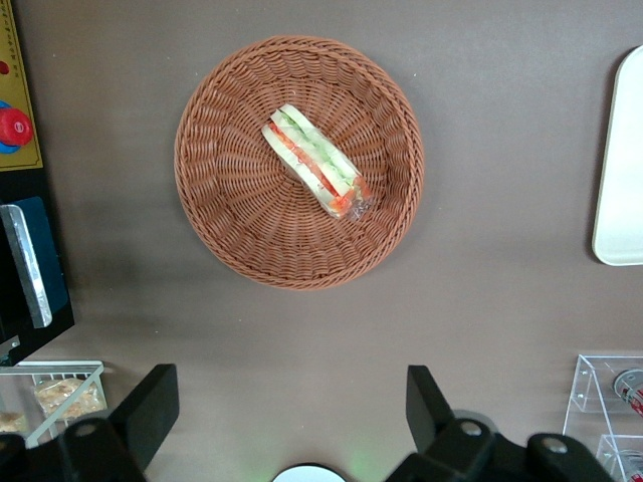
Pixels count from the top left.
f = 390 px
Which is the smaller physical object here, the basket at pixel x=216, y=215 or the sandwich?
The sandwich
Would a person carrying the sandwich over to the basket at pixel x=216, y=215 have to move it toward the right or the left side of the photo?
Left
